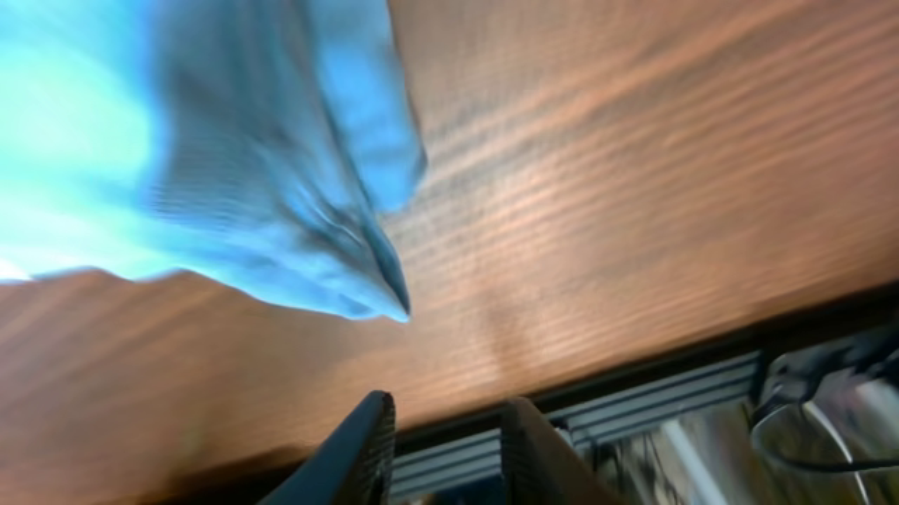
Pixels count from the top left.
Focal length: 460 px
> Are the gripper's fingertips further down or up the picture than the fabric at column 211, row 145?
down
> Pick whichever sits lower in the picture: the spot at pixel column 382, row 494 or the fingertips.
the spot at pixel column 382, row 494
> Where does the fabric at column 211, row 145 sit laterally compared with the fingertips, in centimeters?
5.7 cm left
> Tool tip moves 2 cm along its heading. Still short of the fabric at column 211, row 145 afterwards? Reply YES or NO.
YES
